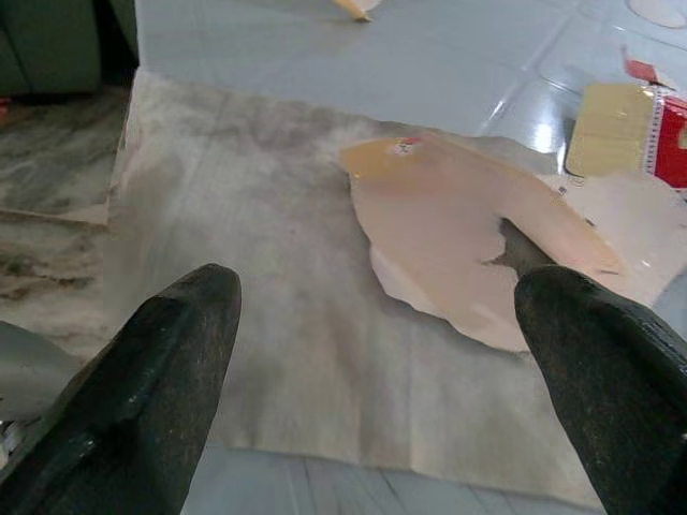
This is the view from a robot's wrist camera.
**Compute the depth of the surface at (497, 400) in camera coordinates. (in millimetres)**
131

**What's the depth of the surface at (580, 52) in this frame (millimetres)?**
285

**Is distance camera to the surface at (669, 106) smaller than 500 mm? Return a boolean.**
true

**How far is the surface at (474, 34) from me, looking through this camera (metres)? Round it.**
0.27

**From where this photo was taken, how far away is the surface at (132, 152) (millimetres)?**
169

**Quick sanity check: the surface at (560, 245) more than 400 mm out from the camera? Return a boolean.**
false

